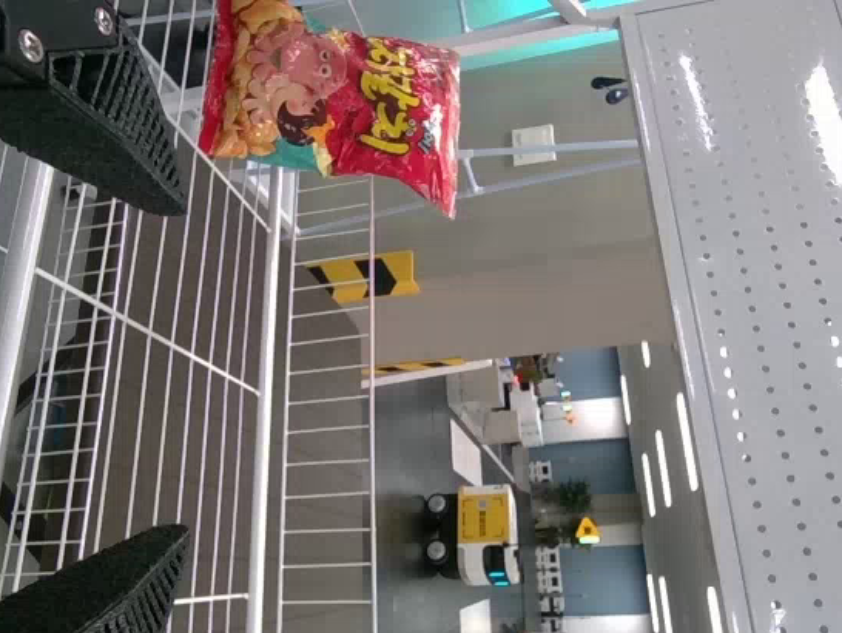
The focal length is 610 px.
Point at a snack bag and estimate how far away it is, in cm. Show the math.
Pixel: (336, 101)
Edges: (211, 69), (456, 131)
Size in pixels = √((456 - 211)² + (131 - 69)²) = 253 px
Actual size ≈ 21.4 cm
Depth = focal length · actual size / size in pixels = 610 · 21.4 / 253 = 51.6 cm
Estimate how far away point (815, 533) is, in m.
0.404
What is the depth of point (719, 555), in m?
0.412
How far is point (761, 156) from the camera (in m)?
0.491
